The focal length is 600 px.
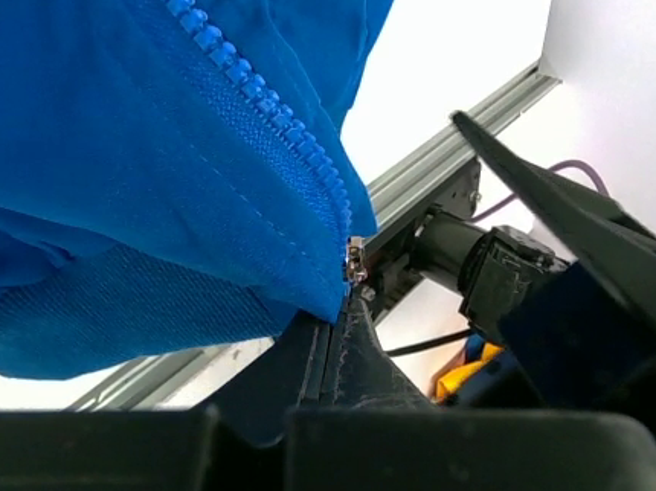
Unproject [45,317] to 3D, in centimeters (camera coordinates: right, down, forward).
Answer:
(-8.6, 2.2, 18.6)

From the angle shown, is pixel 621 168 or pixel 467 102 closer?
pixel 467 102

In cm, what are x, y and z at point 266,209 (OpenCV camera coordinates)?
(-1.3, -0.7, 12.5)

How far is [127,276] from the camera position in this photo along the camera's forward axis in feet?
0.57

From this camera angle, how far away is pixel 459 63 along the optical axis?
48.9 centimetres

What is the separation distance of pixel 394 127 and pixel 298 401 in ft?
1.29

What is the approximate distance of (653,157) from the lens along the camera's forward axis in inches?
26.11

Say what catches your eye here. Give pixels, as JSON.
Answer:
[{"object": "zipper teeth", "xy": [211, 48]}]

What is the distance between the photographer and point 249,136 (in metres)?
0.12

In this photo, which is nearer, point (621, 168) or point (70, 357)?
point (70, 357)

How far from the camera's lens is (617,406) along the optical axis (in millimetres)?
164

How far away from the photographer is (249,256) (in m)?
0.13

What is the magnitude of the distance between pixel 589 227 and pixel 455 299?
0.59m

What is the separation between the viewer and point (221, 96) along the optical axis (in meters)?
0.12

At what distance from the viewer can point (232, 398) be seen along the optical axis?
0.08 metres

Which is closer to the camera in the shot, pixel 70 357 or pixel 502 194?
pixel 70 357

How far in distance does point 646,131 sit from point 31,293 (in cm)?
66.3

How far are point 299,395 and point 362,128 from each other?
13.98 inches
